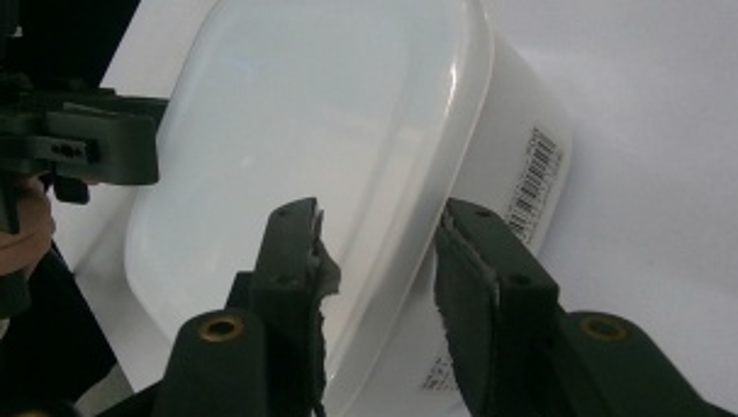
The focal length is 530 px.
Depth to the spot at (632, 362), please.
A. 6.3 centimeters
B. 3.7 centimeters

A.

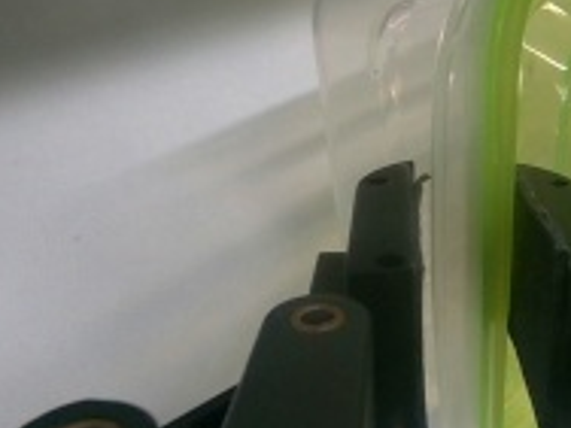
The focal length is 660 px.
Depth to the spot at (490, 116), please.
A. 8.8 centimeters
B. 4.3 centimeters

A.

